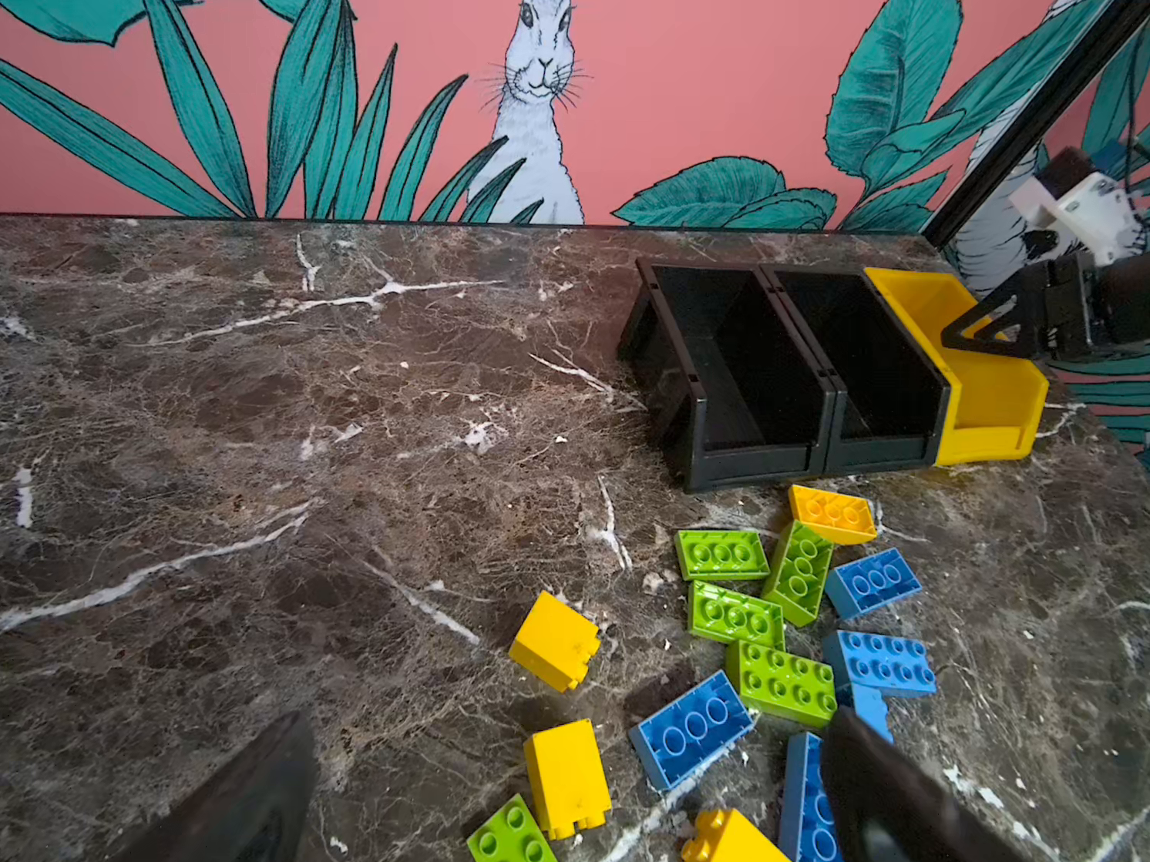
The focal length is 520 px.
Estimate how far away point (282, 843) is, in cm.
8.4
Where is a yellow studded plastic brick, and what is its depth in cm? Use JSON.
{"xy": [558, 640], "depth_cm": 29.2}
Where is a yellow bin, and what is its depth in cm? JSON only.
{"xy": [1000, 387], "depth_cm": 49.1}
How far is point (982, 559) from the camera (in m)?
0.440
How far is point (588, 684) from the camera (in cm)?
31.3
